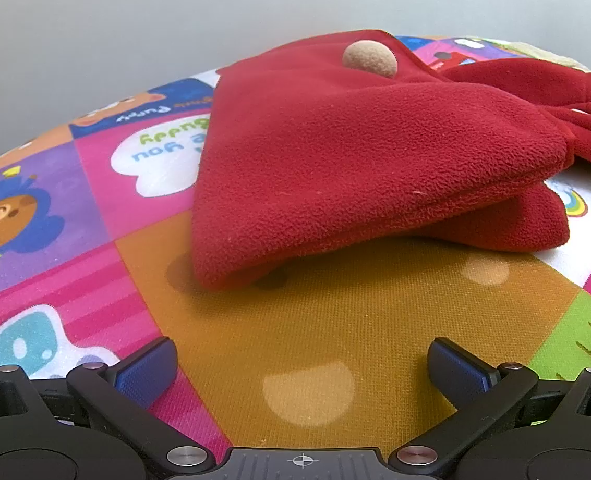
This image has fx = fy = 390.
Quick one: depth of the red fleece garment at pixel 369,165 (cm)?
16 centimetres or so.
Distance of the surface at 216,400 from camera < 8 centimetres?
Nope.
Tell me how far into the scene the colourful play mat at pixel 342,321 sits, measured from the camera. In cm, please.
About 17 centimetres from the camera.
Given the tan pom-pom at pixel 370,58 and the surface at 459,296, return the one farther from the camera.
The tan pom-pom at pixel 370,58, it's more distant.
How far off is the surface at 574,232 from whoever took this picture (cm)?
Looks like 22 centimetres.
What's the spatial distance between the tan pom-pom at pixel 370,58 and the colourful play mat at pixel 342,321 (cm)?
That's roughly 23 centimetres.
